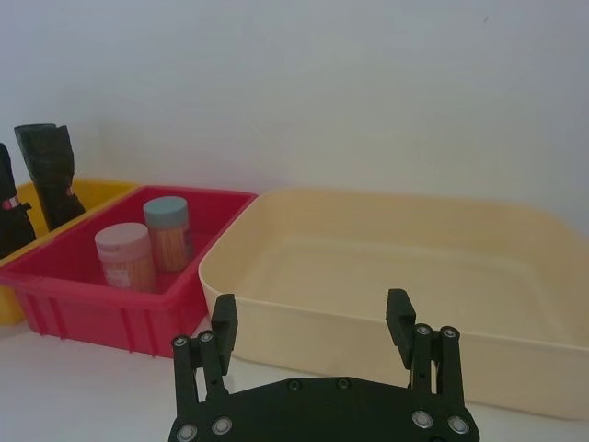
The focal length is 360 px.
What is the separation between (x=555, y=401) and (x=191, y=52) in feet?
1.715

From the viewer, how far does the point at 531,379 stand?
255mm

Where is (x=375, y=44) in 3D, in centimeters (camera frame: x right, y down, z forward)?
(9.1, -20.2, 41.1)

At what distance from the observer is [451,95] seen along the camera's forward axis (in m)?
0.414

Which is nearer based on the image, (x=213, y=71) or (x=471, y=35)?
(x=471, y=35)

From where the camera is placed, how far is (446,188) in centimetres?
46.3

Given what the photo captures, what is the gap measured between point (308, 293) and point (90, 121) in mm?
423

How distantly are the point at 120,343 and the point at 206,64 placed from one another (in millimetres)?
351

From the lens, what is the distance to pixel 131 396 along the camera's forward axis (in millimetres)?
299

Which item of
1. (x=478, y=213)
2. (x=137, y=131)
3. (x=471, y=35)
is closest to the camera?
(x=471, y=35)

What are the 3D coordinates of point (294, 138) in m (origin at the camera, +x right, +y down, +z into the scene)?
(-0.003, -0.111, 0.489)

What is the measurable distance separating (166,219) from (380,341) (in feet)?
0.880

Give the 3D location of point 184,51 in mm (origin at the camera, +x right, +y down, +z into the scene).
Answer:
(-147, -223, 471)

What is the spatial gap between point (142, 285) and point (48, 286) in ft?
0.260

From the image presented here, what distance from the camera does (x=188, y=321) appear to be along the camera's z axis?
1.094 feet

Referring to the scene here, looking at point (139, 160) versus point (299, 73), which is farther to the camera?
point (139, 160)

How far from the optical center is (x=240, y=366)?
31.5cm

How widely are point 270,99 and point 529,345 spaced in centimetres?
38.7

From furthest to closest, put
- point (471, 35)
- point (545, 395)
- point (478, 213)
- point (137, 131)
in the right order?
point (137, 131) > point (478, 213) > point (471, 35) > point (545, 395)

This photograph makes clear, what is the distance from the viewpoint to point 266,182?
1.738 ft

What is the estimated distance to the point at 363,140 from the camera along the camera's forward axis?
467 mm

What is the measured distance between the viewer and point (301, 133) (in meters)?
0.484
